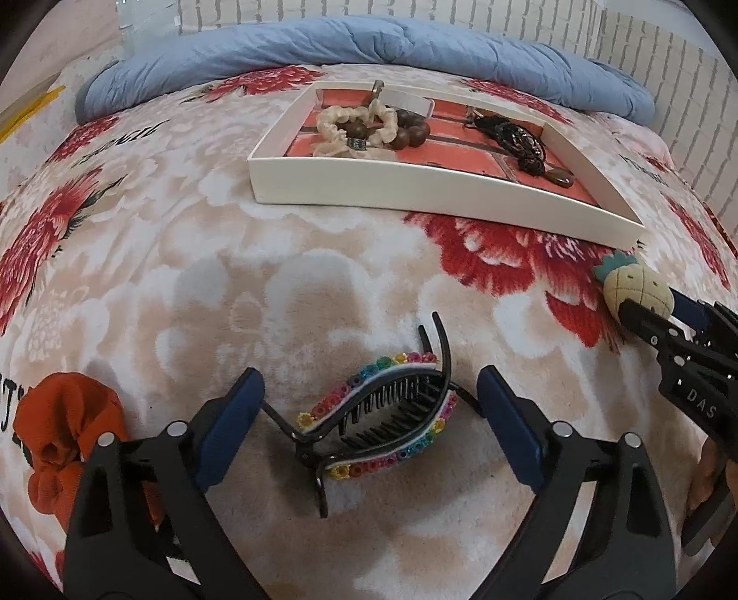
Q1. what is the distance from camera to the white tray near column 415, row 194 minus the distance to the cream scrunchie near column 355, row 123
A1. Approx. -53 mm.

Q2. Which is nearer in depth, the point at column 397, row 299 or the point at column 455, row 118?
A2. The point at column 397, row 299.

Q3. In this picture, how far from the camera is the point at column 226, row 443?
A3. Approx. 73 mm.

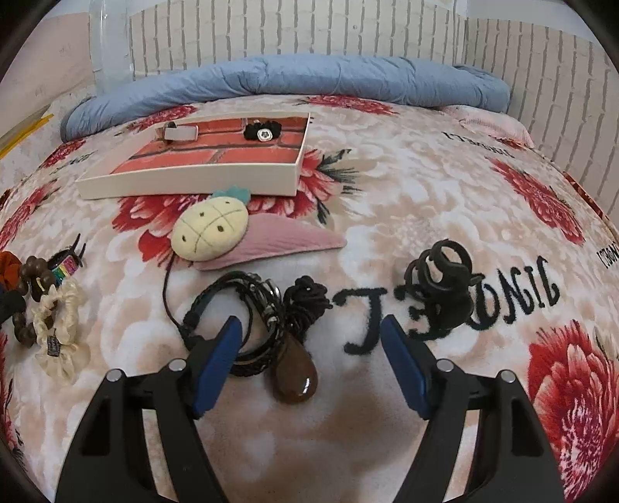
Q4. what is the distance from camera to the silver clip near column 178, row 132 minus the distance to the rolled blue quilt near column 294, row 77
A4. Approx. -304 mm.

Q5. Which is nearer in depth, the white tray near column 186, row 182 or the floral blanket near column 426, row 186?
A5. The white tray.

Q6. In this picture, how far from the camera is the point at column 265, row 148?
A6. Approx. 315 mm.

